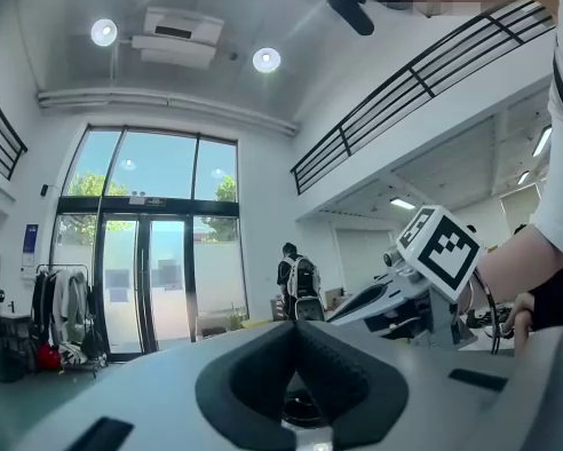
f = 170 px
**Would you say the spot at pixel column 252, row 153 sits under 2.5 m away from the camera?**
no

**Nearer to camera: the spot at pixel column 386, row 151, or the spot at pixel column 247, row 196?**
the spot at pixel column 386, row 151

**How far is the spot at pixel column 247, row 196 located from the spot at pixel column 260, row 316? A rough figure will do.**
approx. 2.7 m

**Is the separation between the spot at pixel column 415, row 184 and the camera under 2 m?**
no

